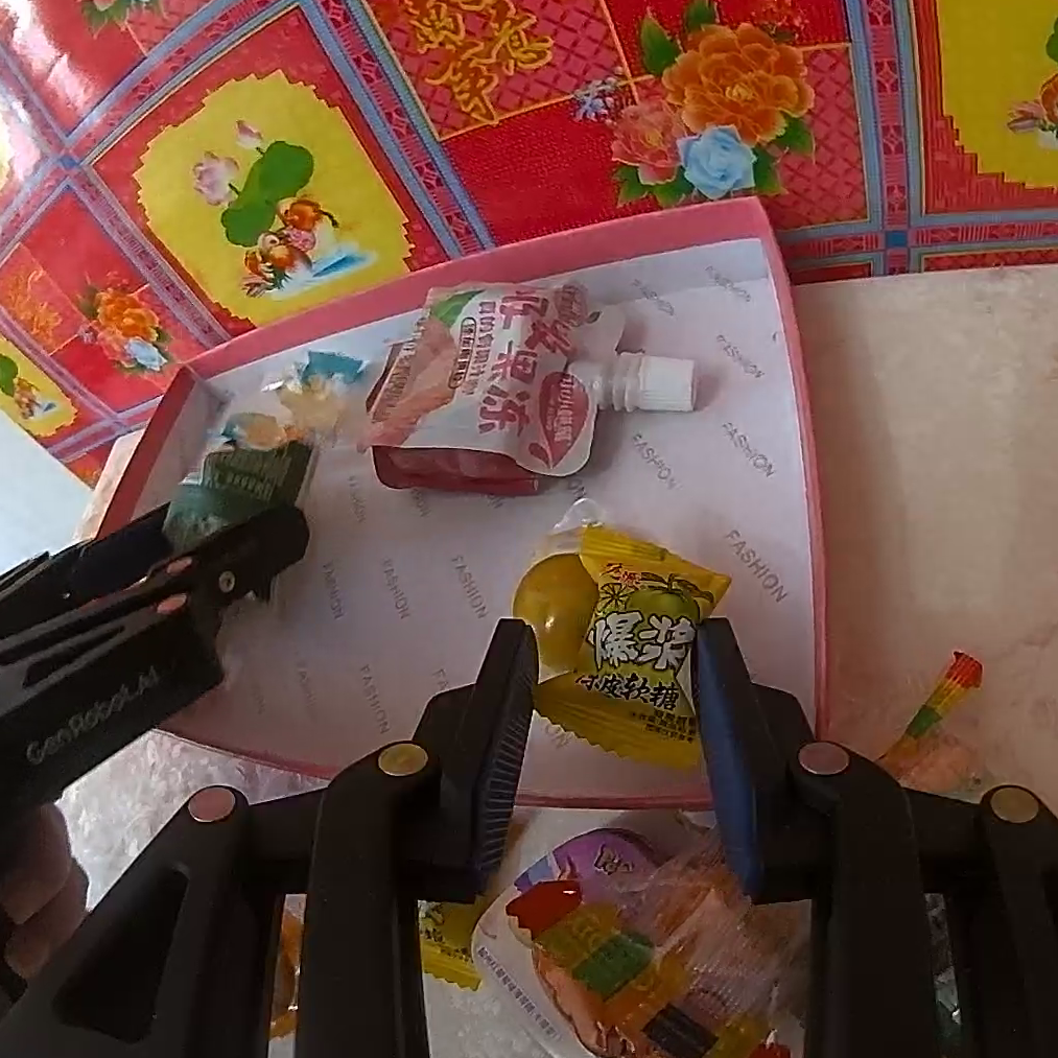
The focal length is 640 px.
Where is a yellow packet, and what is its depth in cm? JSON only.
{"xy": [625, 697], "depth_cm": 11.6}
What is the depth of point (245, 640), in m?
0.194
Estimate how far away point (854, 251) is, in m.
0.205
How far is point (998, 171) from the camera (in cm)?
16.6
